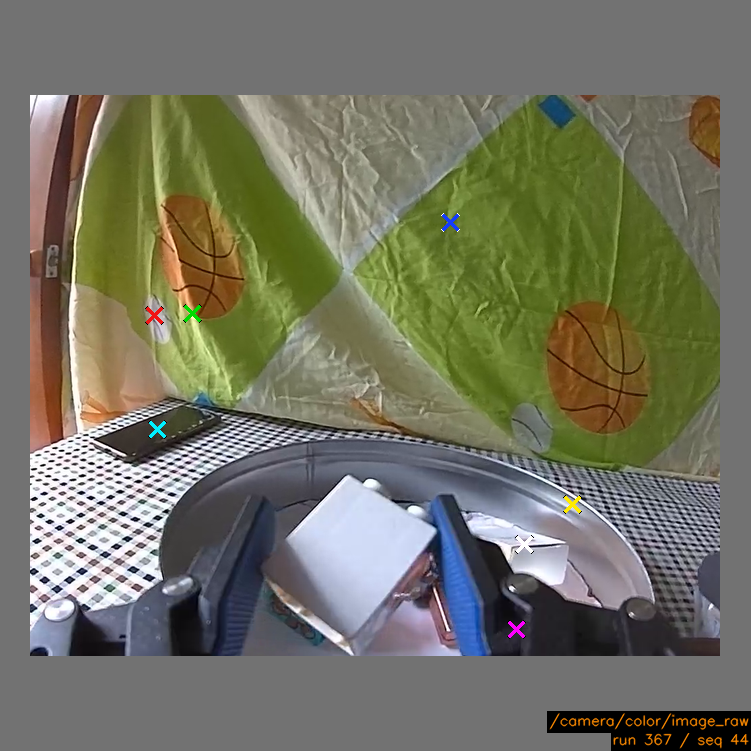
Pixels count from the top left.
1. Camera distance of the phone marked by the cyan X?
43.2 cm
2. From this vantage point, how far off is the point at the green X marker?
48.2 cm
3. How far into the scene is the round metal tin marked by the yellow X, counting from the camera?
25.6 cm
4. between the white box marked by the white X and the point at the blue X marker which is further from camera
The point at the blue X marker
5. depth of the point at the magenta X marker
6.7 cm
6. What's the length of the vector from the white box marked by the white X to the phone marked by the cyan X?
40.6 cm
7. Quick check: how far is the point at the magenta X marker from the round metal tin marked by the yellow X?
22.3 cm
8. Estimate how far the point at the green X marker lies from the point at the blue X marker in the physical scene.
33.2 cm
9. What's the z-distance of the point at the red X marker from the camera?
50.9 cm
